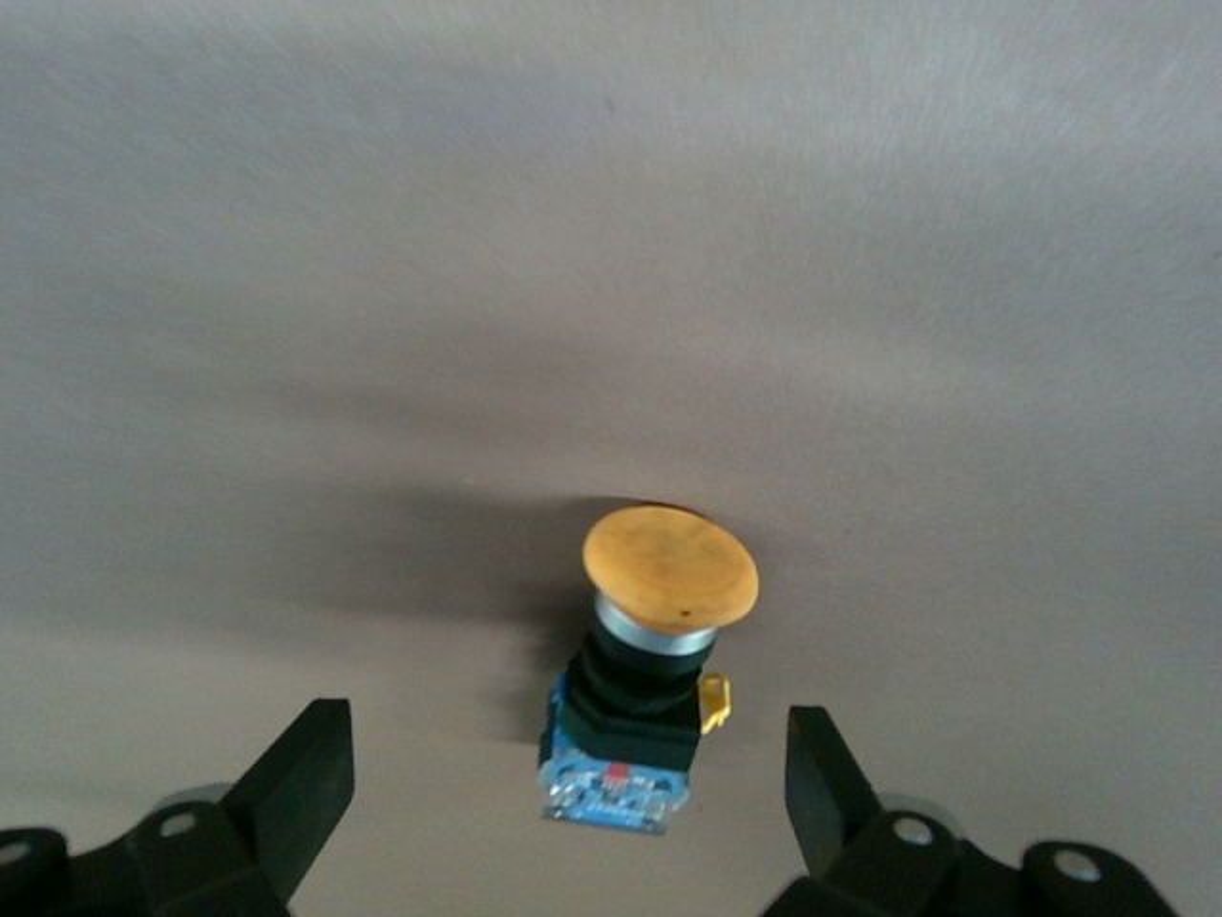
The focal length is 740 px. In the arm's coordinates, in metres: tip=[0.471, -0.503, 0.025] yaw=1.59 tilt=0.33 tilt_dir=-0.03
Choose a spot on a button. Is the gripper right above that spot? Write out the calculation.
Button: pixel (640, 667)
Going straight down, the gripper lands at: (573, 717)
Offset right in the picture ≈ 0.016 m
Offset up in the picture ≈ 0.019 m
Picture right, in the arm's axes = (cos(yaw), sin(yaw)) = (cos(1.59), sin(1.59)) = (-0.019, 1.000)
Picture up, in the arm's axes = (-sin(yaw), cos(yaw)) = (-1.000, -0.019)
Move = offset right × picture right + offset up × picture up = 0.016 × (-0.019, 1.000) + 0.019 × (-1.000, -0.019) = (-0.019, 0.016) m
Goal = tip + move = (0.471, -0.503) + (-0.019, 0.016) = (0.452, -0.487) m
Length of the move = √((-0.019)² + 0.016²) = 0.025 m
Lined up (within 0.02 m)? 0.025 ≥ 0.02, so no
